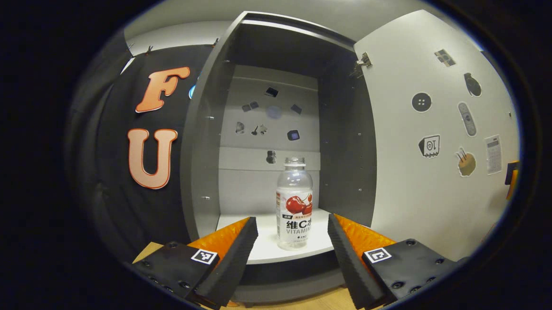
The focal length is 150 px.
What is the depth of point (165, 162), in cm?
49.4
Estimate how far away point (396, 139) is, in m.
0.249
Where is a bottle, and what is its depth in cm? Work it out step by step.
Pixel: (295, 182)
Edge pixels: (276, 203), (312, 204)
Size in pixels = sqrt((312 - 276)^2 + (204 - 203)^2) = 36 px
Physical size ≈ 5.9 cm
Depth = focal length * physical size / size in pixels = 150 * 5.9 / 36 = 24.6 cm
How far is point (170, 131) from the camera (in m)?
0.516
